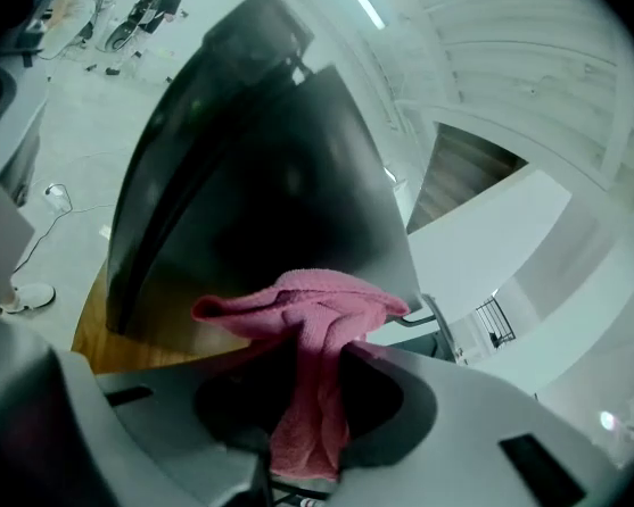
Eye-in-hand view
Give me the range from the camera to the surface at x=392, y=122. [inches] 102.2 in
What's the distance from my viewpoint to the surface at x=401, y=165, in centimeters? 341.0 cm
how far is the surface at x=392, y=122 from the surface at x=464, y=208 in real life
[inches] 106.5 in
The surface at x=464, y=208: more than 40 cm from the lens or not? yes
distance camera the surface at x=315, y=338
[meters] 0.097 m
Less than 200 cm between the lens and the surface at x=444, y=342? yes
